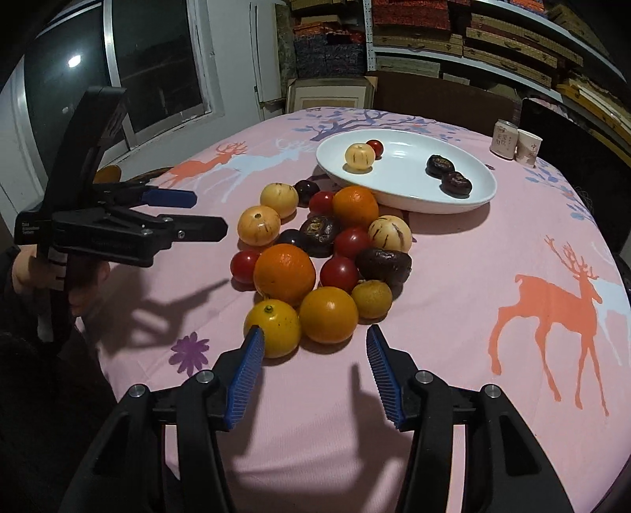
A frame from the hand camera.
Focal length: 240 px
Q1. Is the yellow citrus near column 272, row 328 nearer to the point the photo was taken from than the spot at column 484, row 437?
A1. no

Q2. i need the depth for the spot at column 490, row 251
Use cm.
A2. 21 cm, roughly.

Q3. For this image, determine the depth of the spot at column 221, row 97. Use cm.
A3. It's roughly 114 cm from the lens.

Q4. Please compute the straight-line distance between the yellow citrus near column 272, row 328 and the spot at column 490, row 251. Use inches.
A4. I'd say 9 in.

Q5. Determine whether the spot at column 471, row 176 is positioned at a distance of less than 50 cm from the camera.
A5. yes

